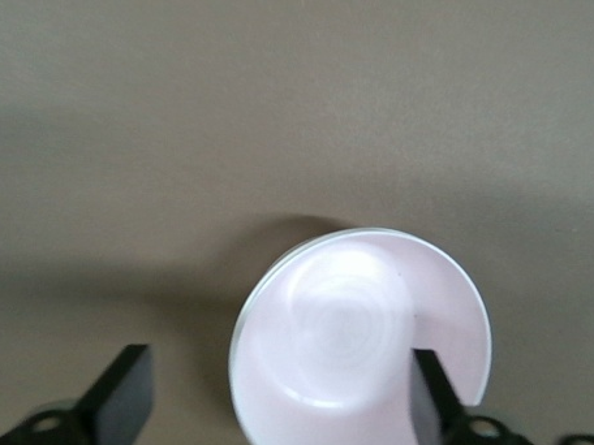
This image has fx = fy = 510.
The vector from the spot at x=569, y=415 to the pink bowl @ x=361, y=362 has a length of 5.7 inches.
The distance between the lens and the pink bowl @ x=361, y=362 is 10.4 inches.
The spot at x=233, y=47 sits 9.4 inches from the camera.
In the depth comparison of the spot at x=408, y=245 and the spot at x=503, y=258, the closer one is the spot at x=408, y=245.
